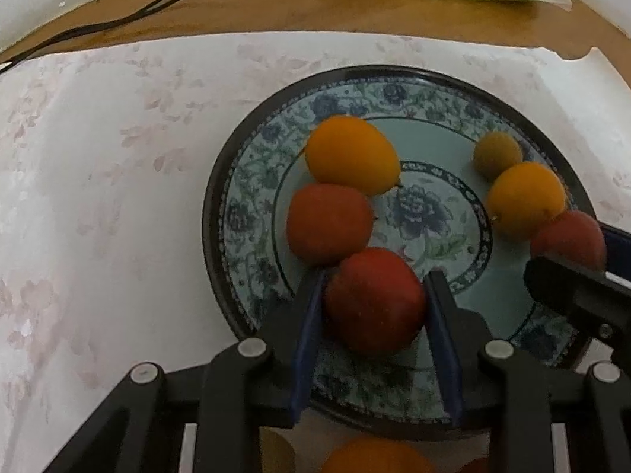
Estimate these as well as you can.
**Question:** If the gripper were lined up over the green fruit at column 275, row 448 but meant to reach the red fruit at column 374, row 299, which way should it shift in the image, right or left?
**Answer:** right

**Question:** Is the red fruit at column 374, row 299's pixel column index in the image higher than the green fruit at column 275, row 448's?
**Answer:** yes

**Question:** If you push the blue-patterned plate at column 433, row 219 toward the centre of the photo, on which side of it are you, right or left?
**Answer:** right

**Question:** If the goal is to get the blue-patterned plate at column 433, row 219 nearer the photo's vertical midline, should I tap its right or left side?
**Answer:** right

